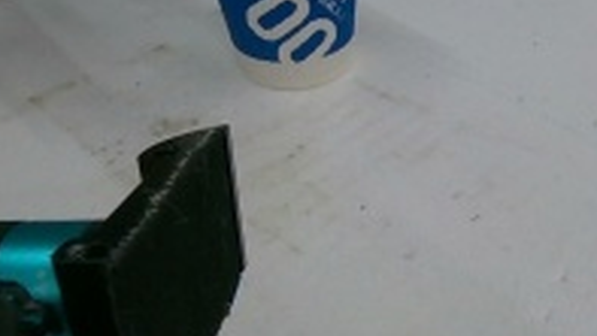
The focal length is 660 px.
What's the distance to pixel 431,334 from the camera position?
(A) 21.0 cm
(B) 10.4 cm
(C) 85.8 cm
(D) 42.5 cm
A

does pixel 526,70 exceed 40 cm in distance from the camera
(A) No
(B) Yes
A

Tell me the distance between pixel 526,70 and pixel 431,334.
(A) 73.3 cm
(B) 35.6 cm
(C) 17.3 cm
C

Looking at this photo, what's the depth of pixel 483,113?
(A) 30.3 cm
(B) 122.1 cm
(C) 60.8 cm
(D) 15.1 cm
A

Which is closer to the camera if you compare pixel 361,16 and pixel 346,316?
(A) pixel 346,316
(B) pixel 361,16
A

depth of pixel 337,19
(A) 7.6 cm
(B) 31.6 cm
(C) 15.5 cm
B

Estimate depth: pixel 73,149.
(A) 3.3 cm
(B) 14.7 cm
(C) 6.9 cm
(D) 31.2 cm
D

